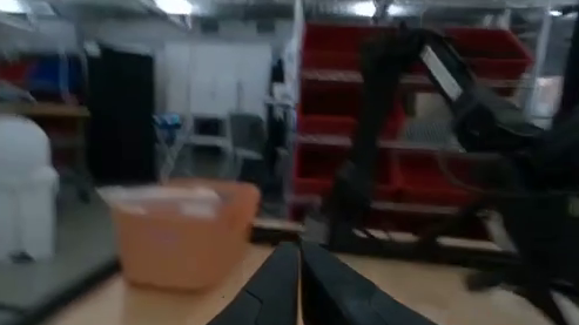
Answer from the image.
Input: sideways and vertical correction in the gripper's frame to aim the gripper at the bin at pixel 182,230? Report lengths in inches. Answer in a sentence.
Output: Aligning the claw with the bin at pixel 182,230 in gripper coordinates takes 4.9 in to the left and 6.8 in down.
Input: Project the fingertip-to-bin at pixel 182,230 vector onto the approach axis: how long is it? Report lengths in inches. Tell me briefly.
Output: 15.0 in along the approach axis.
